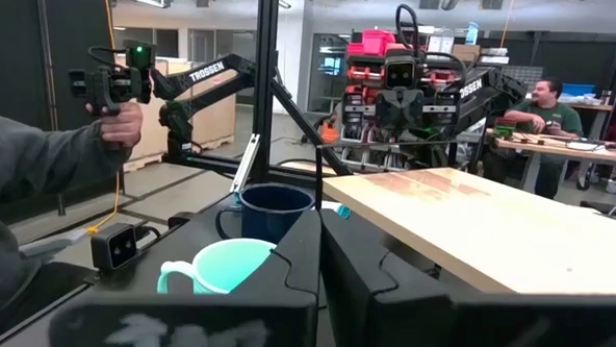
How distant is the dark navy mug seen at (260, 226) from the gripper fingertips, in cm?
30.4 cm.
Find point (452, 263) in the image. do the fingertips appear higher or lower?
Higher.
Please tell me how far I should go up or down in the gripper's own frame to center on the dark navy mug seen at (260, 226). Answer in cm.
Down by 15.5 cm.
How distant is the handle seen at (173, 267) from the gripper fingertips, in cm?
21.8 cm.
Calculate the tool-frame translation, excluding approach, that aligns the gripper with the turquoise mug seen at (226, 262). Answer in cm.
Left by 6.5 cm; down by 13.7 cm.
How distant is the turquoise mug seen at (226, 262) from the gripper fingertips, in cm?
22.4 cm.
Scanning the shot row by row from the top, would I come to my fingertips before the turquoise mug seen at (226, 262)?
Yes.
